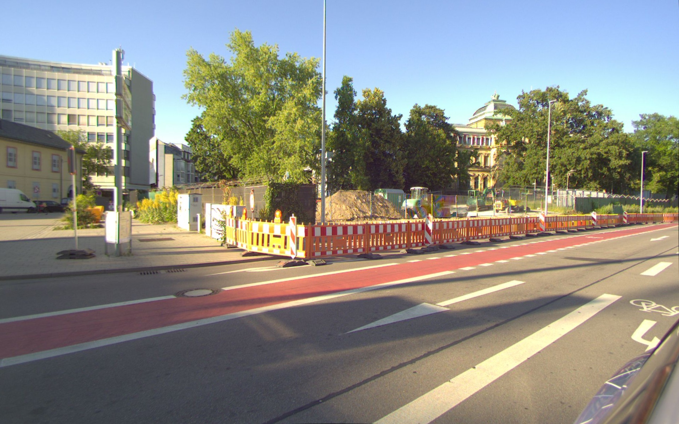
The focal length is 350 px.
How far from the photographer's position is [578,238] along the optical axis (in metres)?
16.9

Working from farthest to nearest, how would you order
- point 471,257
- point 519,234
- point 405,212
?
1. point 405,212
2. point 519,234
3. point 471,257

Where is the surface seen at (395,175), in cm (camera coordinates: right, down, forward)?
(864, -450, 5046)

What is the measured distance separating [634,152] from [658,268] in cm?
6987

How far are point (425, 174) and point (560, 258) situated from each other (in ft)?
140

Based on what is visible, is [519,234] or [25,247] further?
[519,234]

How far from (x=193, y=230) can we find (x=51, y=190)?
161 feet

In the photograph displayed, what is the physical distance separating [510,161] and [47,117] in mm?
96160

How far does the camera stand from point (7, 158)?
4474 cm

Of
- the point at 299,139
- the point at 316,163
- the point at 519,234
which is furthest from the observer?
the point at 316,163

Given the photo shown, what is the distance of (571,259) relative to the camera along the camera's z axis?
10225mm

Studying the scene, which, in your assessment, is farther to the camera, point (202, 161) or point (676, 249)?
point (202, 161)

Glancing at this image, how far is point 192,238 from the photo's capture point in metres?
14.3

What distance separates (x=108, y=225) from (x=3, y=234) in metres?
9.46

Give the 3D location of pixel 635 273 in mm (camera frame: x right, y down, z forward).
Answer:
(6740, 1419, 7870)

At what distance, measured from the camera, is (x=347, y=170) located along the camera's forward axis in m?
48.2

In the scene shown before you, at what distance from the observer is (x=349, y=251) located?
35.6 ft

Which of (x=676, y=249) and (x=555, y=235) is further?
(x=555, y=235)

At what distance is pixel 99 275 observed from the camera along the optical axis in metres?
7.92

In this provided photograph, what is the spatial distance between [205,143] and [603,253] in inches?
1752

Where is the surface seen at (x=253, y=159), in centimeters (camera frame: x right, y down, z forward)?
(-936, -531, 4038)

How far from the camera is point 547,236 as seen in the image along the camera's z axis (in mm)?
18124

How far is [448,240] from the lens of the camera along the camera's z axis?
1425 cm
